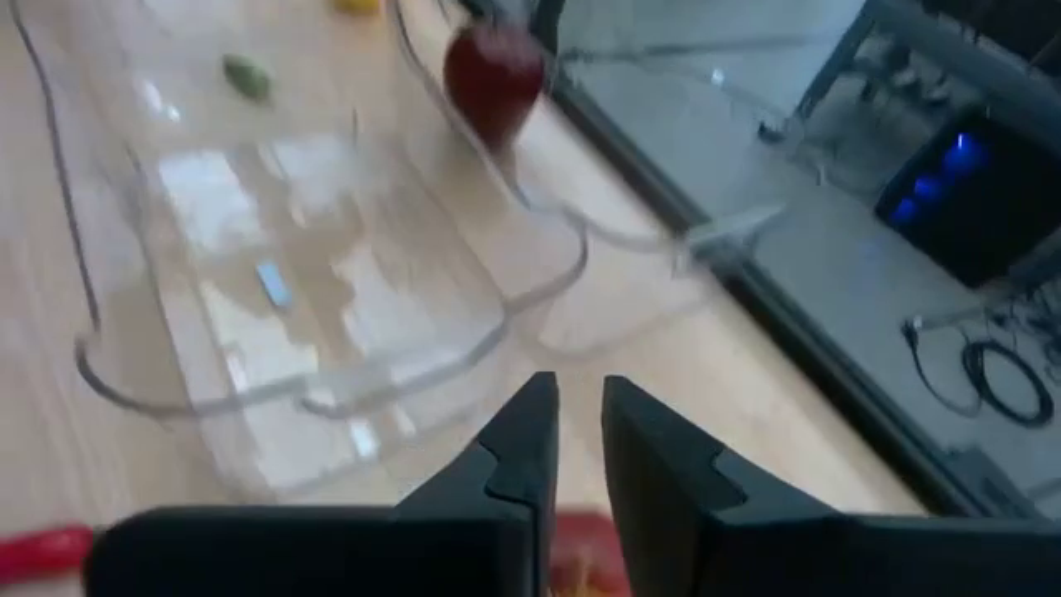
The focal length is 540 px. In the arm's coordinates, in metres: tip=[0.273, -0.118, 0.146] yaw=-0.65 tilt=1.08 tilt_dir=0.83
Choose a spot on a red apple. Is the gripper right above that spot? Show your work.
Red apple: pixel (494, 65)
Spot straight below the gripper: (492, 585)
Error right in the image ≈ -0.025 m
Error up in the image ≈ 0.285 m
Image right, in the arm's axes = (cos(yaw), sin(yaw)) = (cos(-0.65), sin(-0.65)) = (0.796, -0.605)
Image up, in the arm's axes = (-sin(yaw), cos(yaw)) = (0.605, 0.796)
Move = error right · image right + error up · image up = -0.025 · (0.796, -0.605) + 0.285 · (0.605, 0.796) = (0.153, 0.242) m
New position = tip + move = (0.273, -0.118) + (0.153, 0.242) = (0.426, 0.124) m
Length of the move = √(0.153² + 0.242²) = 0.286 m
Lined up (within 0.02 m)? 0.286 ≥ 0.02, so no
